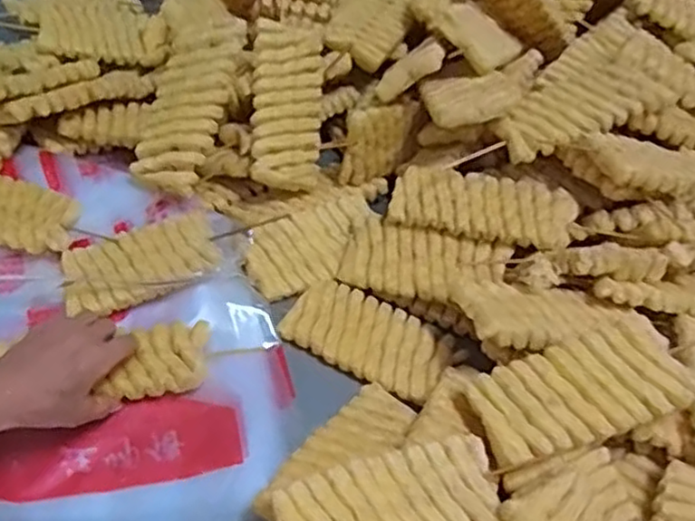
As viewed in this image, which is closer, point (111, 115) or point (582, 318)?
point (582, 318)

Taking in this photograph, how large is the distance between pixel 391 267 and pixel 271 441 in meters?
0.208

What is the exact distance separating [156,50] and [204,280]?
1.230ft

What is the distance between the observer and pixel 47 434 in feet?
1.672

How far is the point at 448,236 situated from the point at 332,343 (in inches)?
5.92

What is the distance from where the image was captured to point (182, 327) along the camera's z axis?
56.6 cm

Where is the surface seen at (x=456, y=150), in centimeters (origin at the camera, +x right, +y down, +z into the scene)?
(10.7, -10.8, 70.7)

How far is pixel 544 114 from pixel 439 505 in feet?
1.282

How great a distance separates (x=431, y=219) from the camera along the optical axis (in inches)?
25.43

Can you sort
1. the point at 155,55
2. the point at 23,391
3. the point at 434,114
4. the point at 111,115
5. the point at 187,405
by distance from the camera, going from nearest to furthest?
the point at 23,391, the point at 187,405, the point at 434,114, the point at 111,115, the point at 155,55

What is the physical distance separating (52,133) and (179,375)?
371 millimetres

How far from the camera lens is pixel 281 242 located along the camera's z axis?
0.670 m

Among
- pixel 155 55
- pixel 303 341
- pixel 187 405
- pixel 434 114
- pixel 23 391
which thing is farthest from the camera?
pixel 155 55

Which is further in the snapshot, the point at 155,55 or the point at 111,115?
the point at 155,55

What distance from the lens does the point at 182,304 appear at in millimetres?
604

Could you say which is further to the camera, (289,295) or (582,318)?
(289,295)

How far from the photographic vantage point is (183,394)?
0.551 meters

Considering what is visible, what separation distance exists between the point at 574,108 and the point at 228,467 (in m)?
0.455

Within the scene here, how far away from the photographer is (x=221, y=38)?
0.679 metres

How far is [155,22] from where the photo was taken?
853 mm

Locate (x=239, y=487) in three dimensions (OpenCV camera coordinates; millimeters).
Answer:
(-83, 173, 501)

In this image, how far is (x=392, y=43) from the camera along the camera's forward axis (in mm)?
784

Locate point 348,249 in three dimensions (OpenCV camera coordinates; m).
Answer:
(-0.001, -0.009, 0.669)
